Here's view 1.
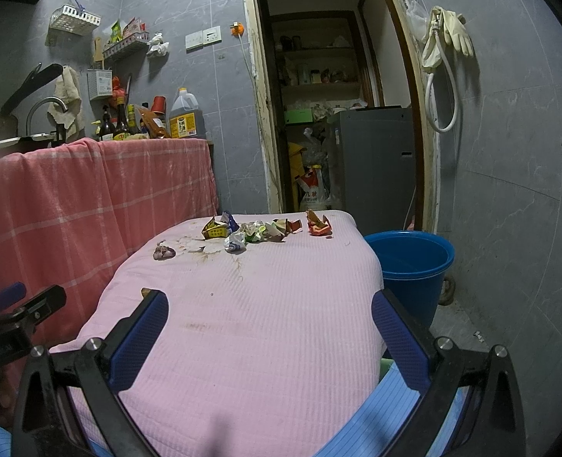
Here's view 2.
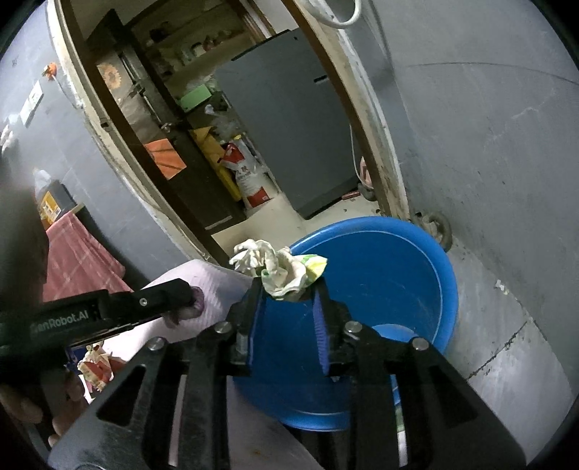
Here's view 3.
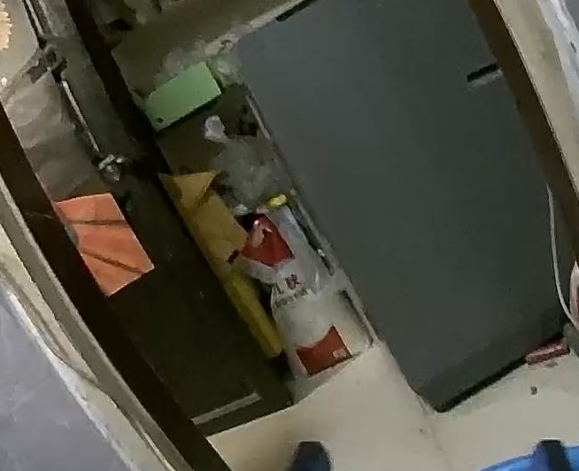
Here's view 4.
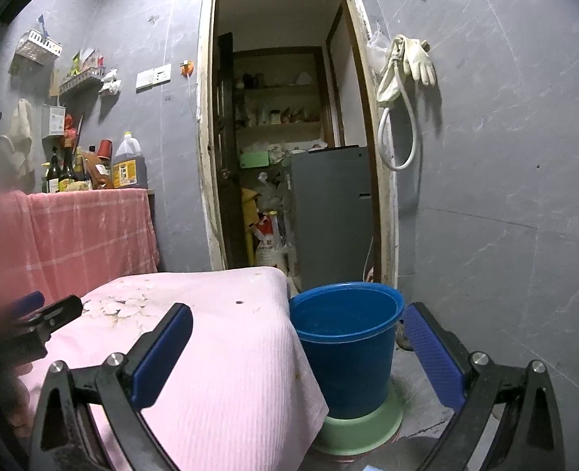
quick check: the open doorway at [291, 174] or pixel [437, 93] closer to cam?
pixel [437, 93]
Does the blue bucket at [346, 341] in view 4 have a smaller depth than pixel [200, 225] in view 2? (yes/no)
yes
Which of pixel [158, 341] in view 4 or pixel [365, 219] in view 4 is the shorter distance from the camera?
pixel [158, 341] in view 4
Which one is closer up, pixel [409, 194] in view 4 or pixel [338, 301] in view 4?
pixel [338, 301] in view 4
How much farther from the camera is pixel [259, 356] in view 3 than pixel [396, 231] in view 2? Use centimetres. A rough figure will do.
127 centimeters
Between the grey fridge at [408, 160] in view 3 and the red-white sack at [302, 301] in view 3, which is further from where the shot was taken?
the red-white sack
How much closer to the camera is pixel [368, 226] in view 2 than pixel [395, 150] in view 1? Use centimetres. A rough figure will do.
91 centimeters
